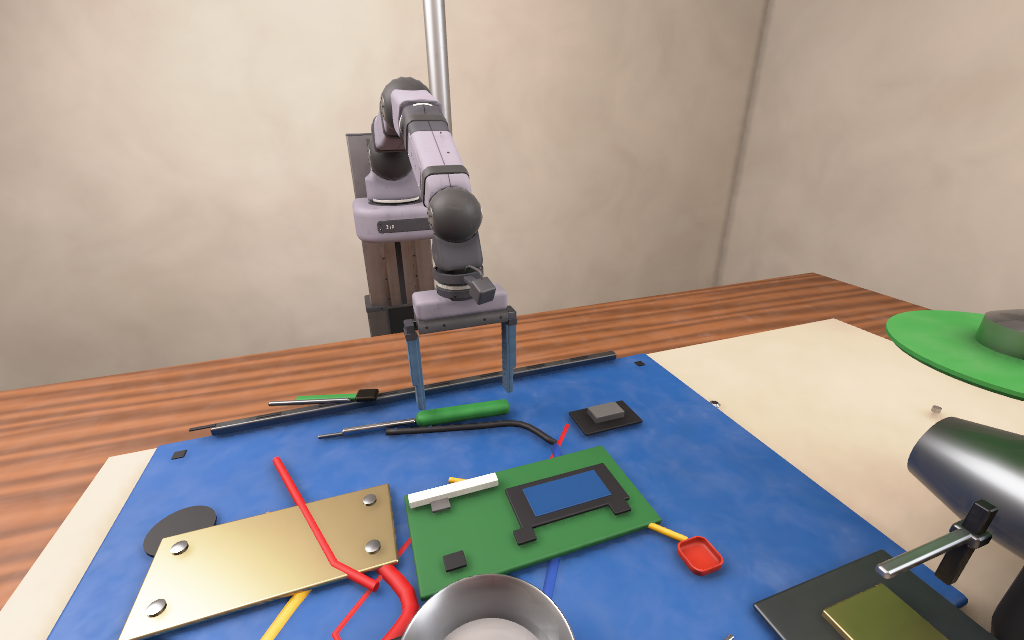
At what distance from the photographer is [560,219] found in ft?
7.708

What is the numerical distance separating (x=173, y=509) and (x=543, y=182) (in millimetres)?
2016

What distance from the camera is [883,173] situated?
6.201ft

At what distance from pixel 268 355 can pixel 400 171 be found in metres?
0.504

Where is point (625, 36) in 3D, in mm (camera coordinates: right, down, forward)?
(538, -1343, 2100)

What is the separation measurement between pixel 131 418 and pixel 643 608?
0.855m

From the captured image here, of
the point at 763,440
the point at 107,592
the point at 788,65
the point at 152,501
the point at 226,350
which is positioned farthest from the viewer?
the point at 788,65

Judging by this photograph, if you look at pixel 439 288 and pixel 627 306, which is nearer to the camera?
pixel 439 288

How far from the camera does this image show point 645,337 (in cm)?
103.0

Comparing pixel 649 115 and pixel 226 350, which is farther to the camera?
pixel 649 115

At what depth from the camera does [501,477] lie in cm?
57.7

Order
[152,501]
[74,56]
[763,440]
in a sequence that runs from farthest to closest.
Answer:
[74,56] → [763,440] → [152,501]

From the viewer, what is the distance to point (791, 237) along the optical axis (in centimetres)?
233.5

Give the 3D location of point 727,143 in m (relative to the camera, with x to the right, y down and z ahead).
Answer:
(1.221, -1.000, 2.511)

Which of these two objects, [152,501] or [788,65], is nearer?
[152,501]

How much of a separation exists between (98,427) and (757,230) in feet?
9.304

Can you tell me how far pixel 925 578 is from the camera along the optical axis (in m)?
0.456

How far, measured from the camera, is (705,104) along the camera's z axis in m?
2.373

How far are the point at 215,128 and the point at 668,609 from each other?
2.101 m

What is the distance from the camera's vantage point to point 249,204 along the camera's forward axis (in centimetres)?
185.5

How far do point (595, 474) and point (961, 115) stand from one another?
2095 millimetres

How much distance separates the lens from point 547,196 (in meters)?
2.276

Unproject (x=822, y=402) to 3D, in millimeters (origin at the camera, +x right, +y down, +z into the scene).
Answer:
(547, 145, 781)
